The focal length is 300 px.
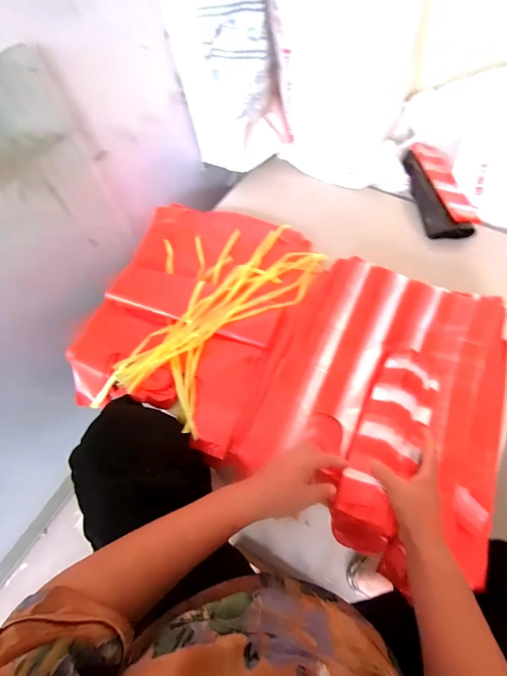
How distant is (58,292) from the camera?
704mm

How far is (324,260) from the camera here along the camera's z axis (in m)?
0.714

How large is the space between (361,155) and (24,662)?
43.40 inches

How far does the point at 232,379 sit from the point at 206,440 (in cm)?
12.6

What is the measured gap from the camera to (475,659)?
0.276m

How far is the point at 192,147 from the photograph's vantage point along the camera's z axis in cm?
86.8

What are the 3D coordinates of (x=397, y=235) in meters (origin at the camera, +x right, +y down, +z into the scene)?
(0.366, -0.250, 0.803)

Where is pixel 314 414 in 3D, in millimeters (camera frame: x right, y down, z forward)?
(107, 139, 522)

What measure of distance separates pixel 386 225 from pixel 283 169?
1.094ft

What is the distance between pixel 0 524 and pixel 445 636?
107.1 centimetres

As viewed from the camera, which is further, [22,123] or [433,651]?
[22,123]

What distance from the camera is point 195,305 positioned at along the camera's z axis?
64.2 cm

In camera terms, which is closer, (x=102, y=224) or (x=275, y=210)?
(x=102, y=224)

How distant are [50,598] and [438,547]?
434 millimetres

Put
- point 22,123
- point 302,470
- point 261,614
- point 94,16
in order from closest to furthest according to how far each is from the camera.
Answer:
point 261,614 < point 302,470 < point 22,123 < point 94,16

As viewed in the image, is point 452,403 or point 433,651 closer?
point 433,651

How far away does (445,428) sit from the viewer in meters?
0.505

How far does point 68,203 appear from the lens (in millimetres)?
604

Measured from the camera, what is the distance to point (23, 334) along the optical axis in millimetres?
709

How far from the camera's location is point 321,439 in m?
0.497

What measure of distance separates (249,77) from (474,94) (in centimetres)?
61.7

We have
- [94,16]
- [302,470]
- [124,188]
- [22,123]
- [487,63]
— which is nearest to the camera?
[302,470]

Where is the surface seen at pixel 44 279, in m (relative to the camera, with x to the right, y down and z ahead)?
(-0.437, -0.115, 0.659)
